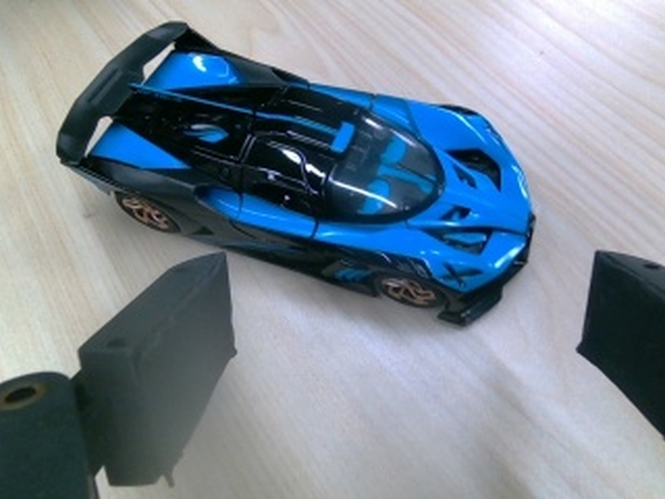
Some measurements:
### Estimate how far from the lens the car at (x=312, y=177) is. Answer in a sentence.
Relative to the camera, the car at (x=312, y=177) sits at a depth of 130 mm.

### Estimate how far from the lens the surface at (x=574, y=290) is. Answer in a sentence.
Relative to the camera, the surface at (x=574, y=290) sits at a depth of 140 mm.

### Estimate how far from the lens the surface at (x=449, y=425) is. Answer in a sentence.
Relative to the camera, the surface at (x=449, y=425) sits at a depth of 124 mm.

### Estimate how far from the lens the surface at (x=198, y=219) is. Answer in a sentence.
Relative to the camera, the surface at (x=198, y=219) sits at a depth of 140 mm.

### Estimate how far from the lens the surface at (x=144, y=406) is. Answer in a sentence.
Relative to the camera, the surface at (x=144, y=406) sits at a depth of 65 mm.

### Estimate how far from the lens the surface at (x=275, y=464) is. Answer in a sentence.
Relative to the camera, the surface at (x=275, y=464) sits at a depth of 124 mm.

